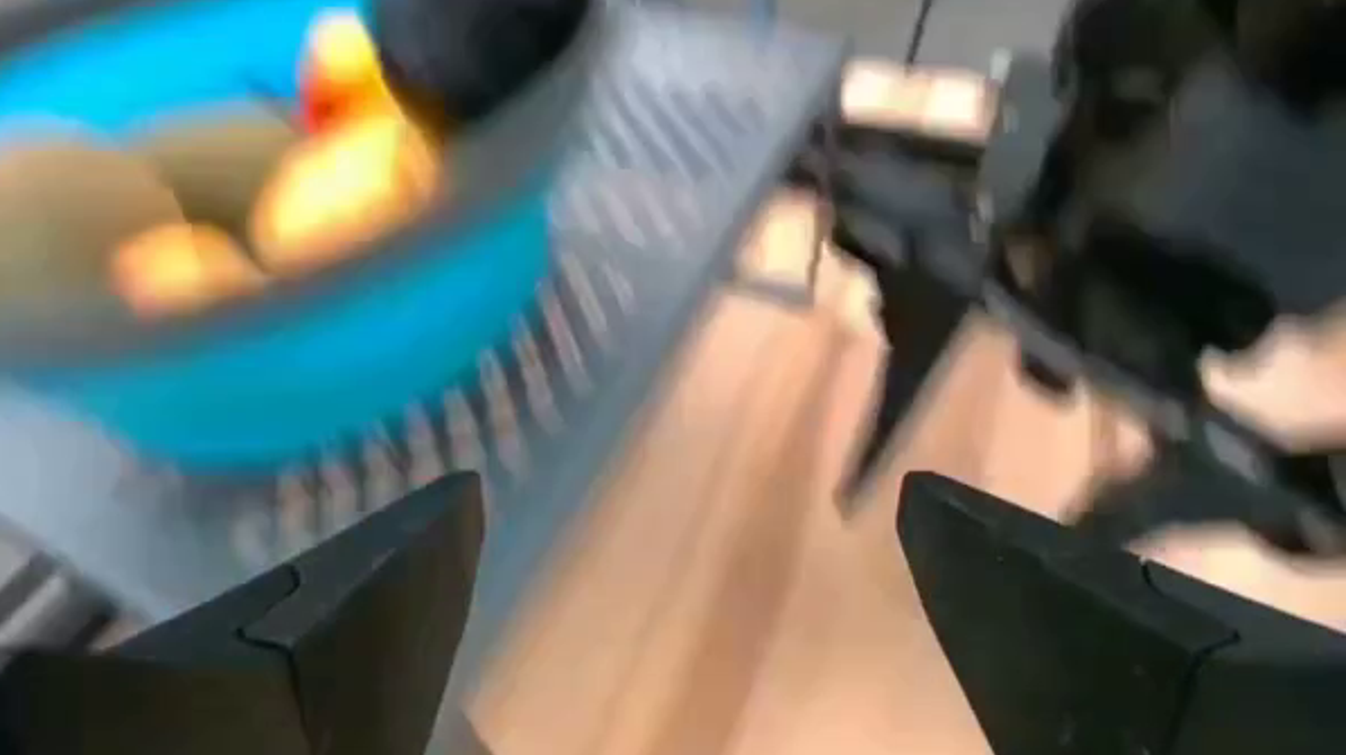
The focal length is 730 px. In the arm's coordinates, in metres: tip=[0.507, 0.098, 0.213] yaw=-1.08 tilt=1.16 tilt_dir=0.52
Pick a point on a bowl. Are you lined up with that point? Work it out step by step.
Bowl: pixel (289, 330)
Spot straight below the gripper: (699, 665)
Gap right in the picture ≈ -0.065 m
Gap up in the picture ≈ 0.028 m
Picture right, in the arm's axes = (cos(yaw), sin(yaw)) = (cos(-1.08), sin(-1.08)) = (0.471, -0.882)
Picture up, in the arm's axes = (-sin(yaw), cos(yaw)) = (0.882, 0.471)
Move = gap right × picture right + gap up × picture up = -0.065 × (0.471, -0.882) + 0.028 × (0.882, 0.471) = (-0.006, 0.071) m
New position = tip + move = (0.507, 0.098) + (-0.006, 0.071) = (0.501, 0.169) m
Length of the move = √((-0.006)² + 0.071²) = 0.071 m
Lined up (within 0.02 m)? 0.071 ≥ 0.02, so no
